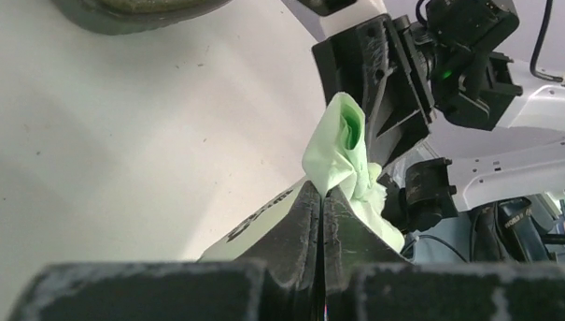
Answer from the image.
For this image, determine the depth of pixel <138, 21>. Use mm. 428 mm or so.
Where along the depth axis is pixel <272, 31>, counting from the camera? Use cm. 67.5 cm.
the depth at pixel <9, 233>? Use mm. It's 337 mm away.
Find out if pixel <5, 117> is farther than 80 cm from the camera no
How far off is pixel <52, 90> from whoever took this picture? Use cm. The camera is 40.1 cm from pixel <52, 90>.
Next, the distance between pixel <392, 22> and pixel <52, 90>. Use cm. They're about 32.1 cm apart.
